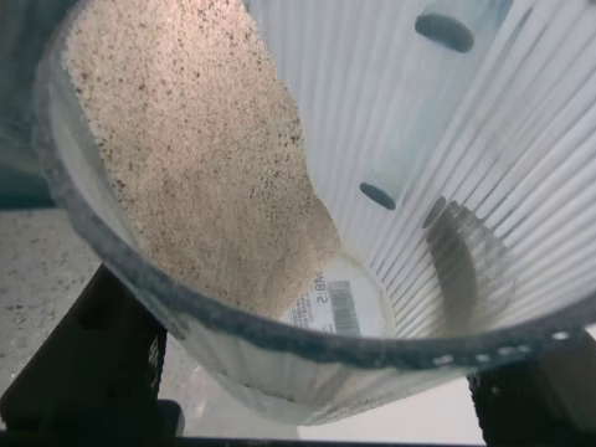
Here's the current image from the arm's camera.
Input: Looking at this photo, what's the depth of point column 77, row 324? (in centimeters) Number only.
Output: 7.4
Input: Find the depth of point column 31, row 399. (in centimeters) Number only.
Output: 6.1
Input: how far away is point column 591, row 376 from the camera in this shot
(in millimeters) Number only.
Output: 73
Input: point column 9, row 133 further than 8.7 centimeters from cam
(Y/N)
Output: Y
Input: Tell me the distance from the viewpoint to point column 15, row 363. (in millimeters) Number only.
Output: 172
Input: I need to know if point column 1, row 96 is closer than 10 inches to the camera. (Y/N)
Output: Y
